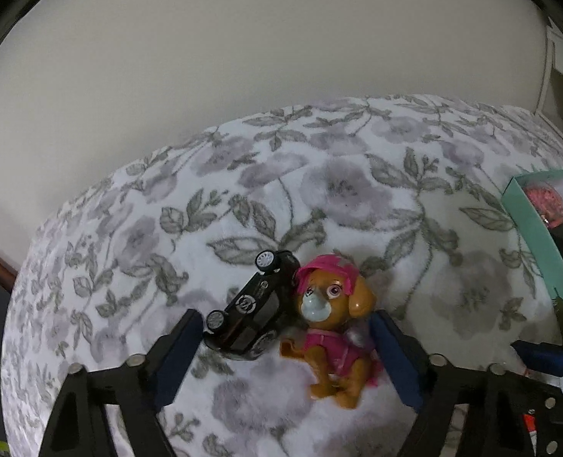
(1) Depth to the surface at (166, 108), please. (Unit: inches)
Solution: Somewhere near 12.0 in.
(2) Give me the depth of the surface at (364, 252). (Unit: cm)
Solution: Somewhere near 15.3 cm.
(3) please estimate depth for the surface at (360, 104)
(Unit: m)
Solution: The camera is 0.279 m from the surface at (360, 104).
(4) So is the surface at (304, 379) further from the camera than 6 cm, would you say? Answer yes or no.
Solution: yes
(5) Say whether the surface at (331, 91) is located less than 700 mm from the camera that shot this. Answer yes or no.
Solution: yes
